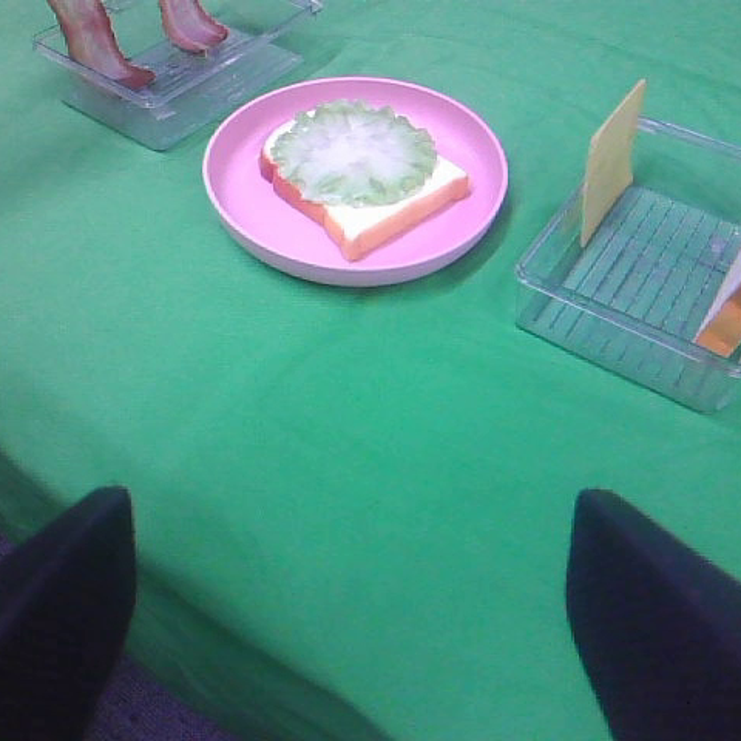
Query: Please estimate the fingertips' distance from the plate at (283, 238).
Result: Approximately 39.8 cm.
